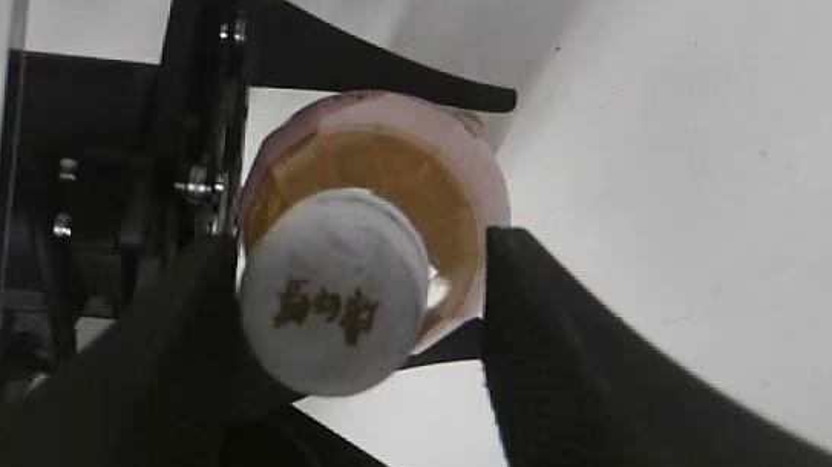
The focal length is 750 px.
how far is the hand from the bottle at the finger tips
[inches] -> 0.7 in
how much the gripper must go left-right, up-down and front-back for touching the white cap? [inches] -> 0.2 in left, 0.1 in up, 0.1 in back
